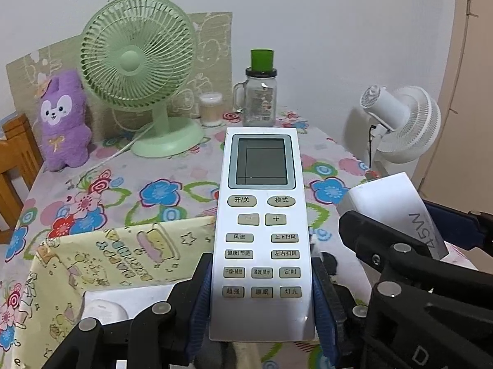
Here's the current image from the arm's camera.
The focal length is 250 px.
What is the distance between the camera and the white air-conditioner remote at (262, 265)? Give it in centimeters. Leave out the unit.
10.8
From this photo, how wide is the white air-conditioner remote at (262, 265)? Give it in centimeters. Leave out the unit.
4.3
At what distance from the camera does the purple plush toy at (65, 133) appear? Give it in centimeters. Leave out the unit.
42.1
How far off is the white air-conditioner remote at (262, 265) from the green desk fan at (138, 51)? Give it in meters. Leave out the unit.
0.382
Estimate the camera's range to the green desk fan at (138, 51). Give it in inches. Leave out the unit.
12.5
